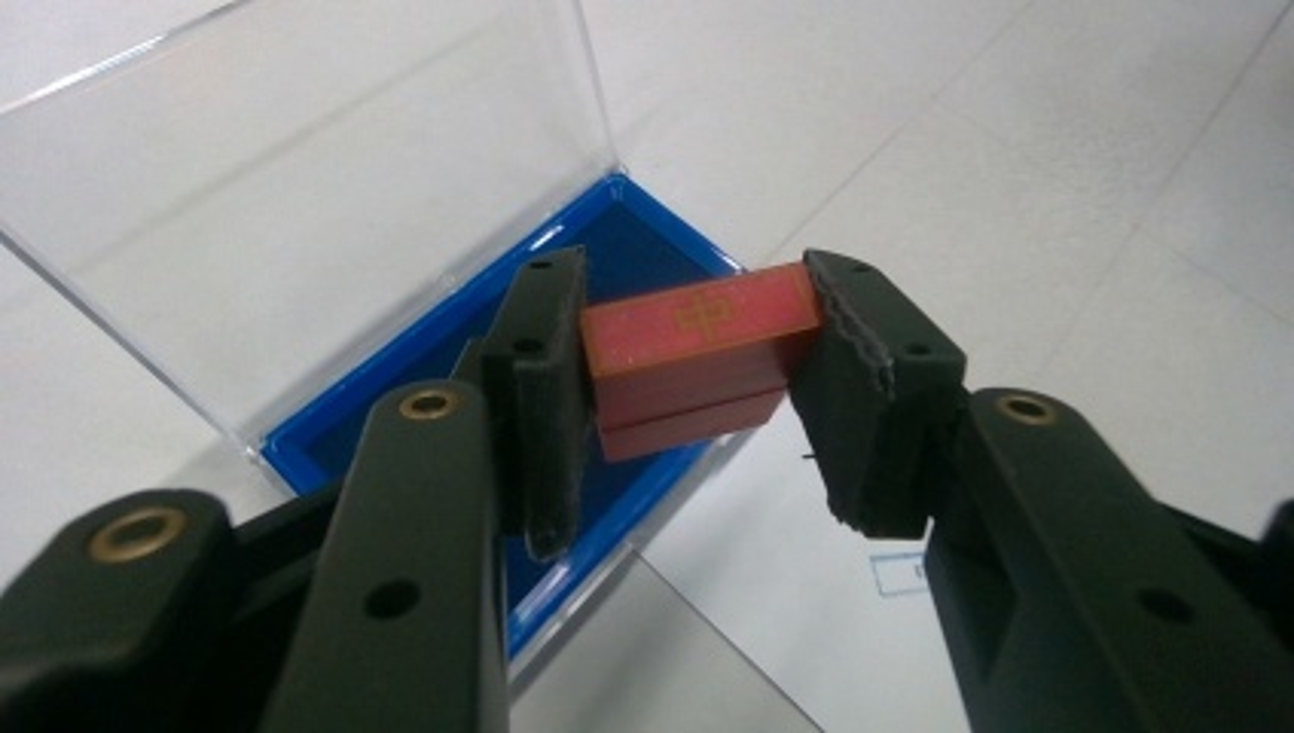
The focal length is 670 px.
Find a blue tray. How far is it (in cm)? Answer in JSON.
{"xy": [648, 251], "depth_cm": 20.4}
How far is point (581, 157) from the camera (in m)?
0.236
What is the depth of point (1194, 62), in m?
0.302
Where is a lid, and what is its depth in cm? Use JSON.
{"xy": [349, 190], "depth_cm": 19.9}
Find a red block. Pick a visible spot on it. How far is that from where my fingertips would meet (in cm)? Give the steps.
Where the fingertips would meet: at (676, 338), depth ≈ 10.8 cm
Red block: at (697, 346), depth ≈ 8.1 cm
Ahead = object depth - fingertip depth = 8.1 - 10.8 = -2.7 cm
Right of the fingertips ≈ 0.1 cm
Down from the fingertips ≈ 0.2 cm
Straight-line distance = √(ahead² + right² + down²) = √((-2.7)² + 0.1² + 0.2²) = 2.7 cm
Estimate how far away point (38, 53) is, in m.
0.237
